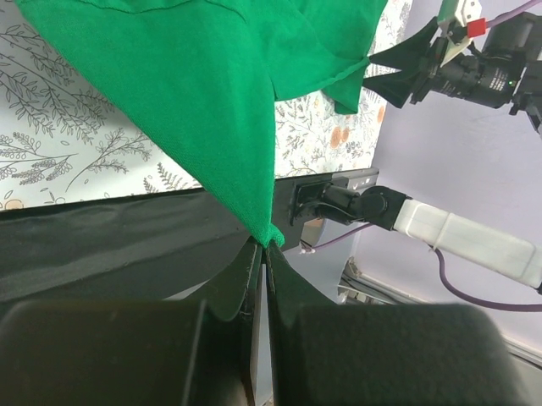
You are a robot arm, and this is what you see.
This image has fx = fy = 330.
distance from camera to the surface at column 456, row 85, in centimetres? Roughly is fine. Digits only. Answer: 46
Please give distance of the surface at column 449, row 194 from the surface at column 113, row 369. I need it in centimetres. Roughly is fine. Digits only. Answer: 84
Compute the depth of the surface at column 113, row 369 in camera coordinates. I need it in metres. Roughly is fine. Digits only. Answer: 0.03
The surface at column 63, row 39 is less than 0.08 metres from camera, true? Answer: nope
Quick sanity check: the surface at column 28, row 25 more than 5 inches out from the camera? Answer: yep
